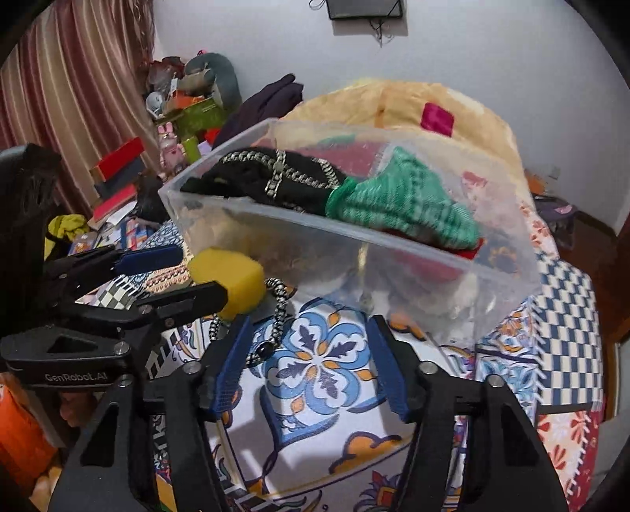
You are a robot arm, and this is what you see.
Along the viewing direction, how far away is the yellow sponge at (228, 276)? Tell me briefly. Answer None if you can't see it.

Looks like 14.6 cm.

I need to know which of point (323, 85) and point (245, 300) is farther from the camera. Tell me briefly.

Point (323, 85), by depth.

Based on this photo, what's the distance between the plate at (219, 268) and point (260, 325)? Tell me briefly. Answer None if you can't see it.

None

